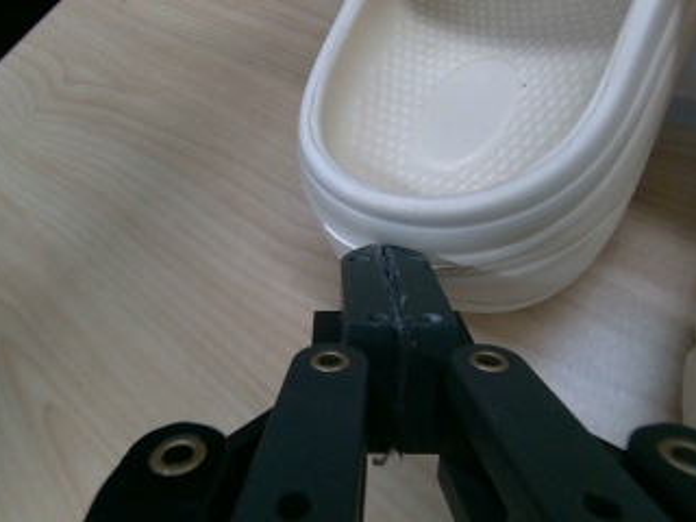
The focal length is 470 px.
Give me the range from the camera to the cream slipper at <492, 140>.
0.135 m
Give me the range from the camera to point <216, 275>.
0.188 m
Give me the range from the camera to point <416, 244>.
0.102 m
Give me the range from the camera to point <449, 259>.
0.102 m
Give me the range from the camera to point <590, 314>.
0.137 m
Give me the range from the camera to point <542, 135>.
0.123 m
